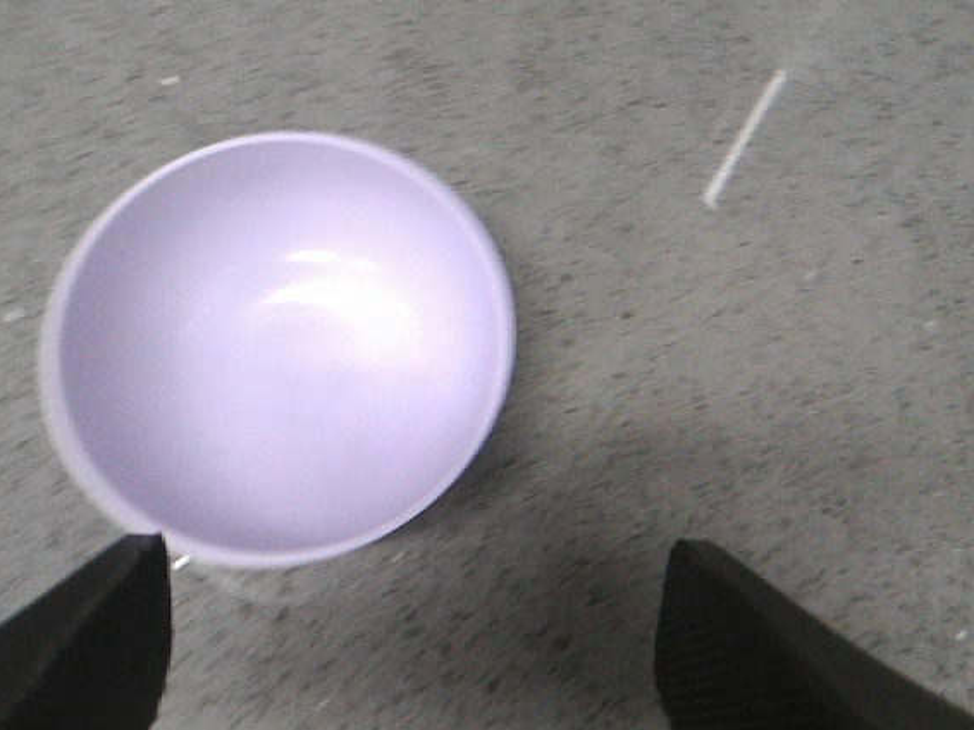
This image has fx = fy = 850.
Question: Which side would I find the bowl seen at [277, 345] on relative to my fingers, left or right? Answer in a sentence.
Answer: The side of the gripper that the bowl seen at [277, 345] is on is the left.

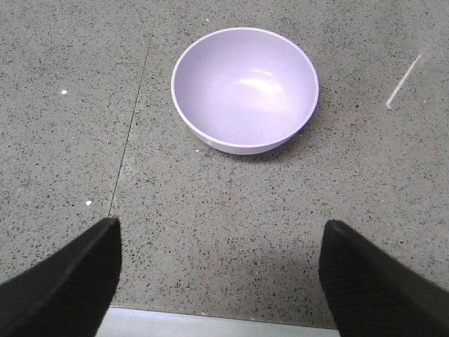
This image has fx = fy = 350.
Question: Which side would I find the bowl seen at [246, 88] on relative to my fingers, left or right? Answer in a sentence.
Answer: The side of the gripper that the bowl seen at [246, 88] is on is the right.

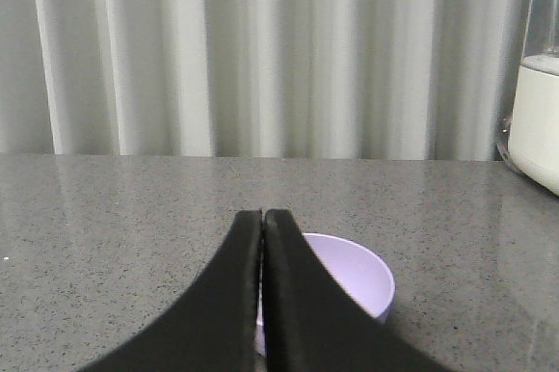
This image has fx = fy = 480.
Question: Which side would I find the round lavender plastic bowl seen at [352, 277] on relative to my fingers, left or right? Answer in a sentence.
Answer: The side of the gripper that the round lavender plastic bowl seen at [352, 277] is on is the right.

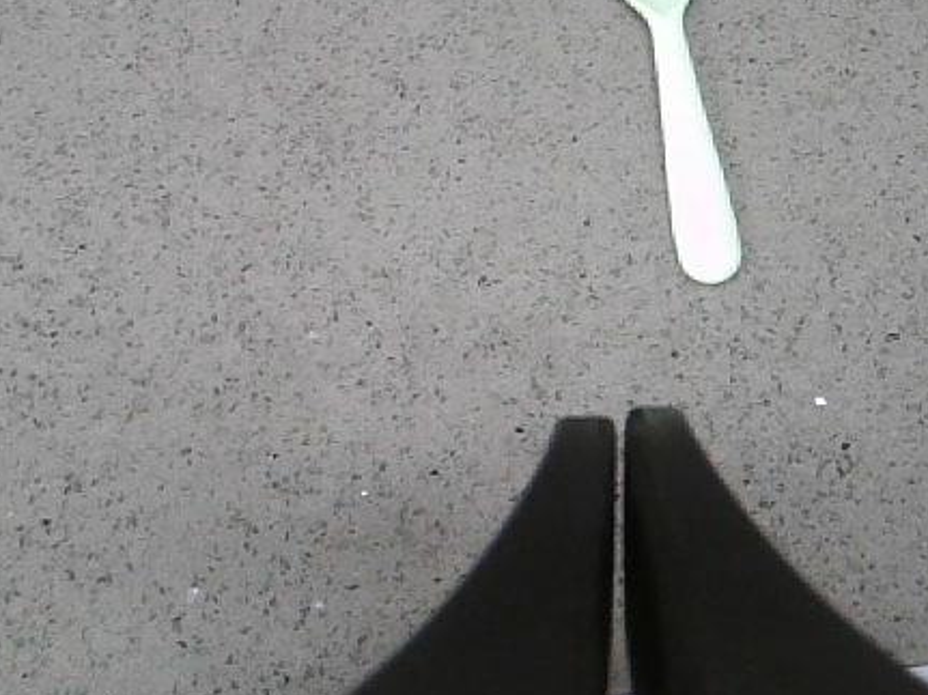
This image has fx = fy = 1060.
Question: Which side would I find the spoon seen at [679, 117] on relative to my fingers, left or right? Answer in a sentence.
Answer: The side of the gripper that the spoon seen at [679, 117] is on is the right.

